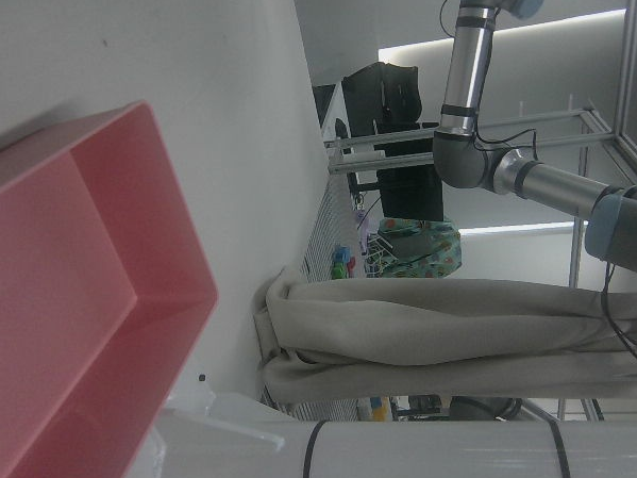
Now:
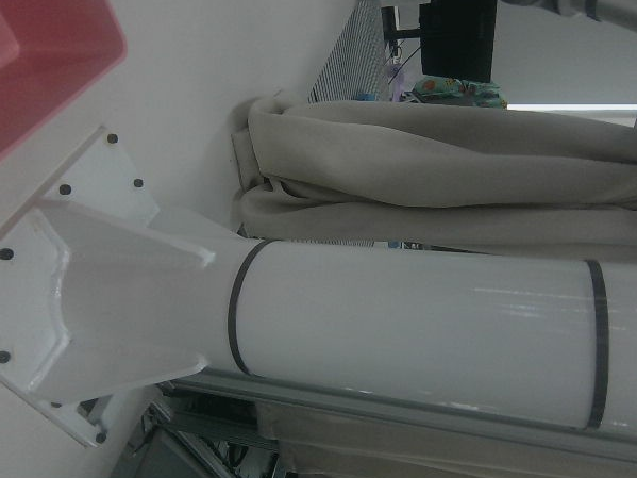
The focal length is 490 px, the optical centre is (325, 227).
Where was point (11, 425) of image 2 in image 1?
out of view
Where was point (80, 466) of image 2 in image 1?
out of view
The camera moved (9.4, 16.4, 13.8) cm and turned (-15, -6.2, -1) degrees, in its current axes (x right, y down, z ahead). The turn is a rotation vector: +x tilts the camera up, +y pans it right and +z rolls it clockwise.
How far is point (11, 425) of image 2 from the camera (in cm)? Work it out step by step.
Same point in image 1: out of view, so can't triangulate
Depth ≈ 40.3 cm
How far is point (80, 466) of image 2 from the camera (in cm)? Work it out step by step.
Same point in image 1: out of view, so can't triangulate
Depth ≈ 47.6 cm
